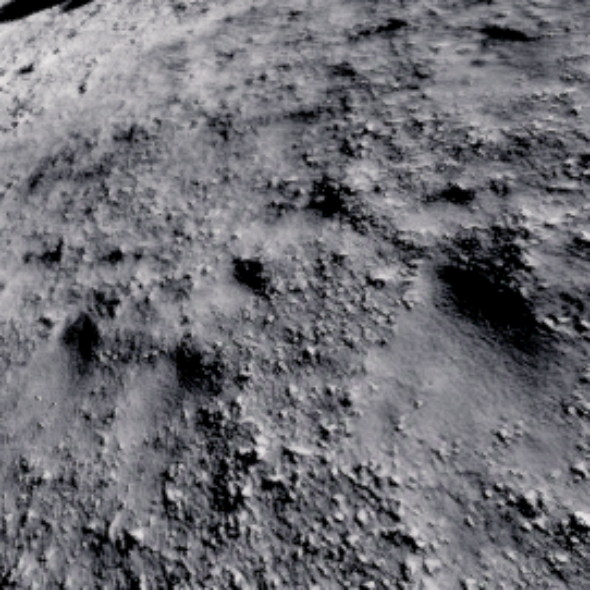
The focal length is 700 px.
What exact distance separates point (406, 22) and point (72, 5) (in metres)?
23.9

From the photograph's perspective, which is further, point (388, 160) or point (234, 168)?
point (234, 168)

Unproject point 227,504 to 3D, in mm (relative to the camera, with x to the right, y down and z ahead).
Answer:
(-503, 1360, 5156)

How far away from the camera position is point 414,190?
6.72 meters

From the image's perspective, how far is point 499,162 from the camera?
6.46 metres

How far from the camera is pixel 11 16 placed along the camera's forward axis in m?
30.5

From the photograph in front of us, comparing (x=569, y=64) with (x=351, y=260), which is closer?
(x=351, y=260)

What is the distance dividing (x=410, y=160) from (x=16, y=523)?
4840mm

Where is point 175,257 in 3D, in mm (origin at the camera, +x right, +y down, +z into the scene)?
(-1352, -429, 7802)

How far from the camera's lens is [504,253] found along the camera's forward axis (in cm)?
563

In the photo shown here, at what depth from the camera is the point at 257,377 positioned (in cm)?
586

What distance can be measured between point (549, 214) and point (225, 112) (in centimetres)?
592

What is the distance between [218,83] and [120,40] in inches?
352

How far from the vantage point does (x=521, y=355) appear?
16.2ft

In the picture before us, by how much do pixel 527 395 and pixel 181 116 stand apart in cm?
791

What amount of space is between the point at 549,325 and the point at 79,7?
28.3 metres

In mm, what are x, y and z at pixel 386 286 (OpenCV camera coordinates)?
(696, -120, 5937)

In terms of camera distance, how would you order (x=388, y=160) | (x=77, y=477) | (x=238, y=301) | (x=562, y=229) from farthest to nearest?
(x=388, y=160) → (x=238, y=301) → (x=77, y=477) → (x=562, y=229)

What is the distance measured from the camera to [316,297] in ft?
20.4

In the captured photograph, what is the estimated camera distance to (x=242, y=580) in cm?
472

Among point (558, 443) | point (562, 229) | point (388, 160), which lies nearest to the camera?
point (558, 443)

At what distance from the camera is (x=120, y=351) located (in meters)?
6.95

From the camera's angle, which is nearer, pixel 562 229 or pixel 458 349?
pixel 458 349
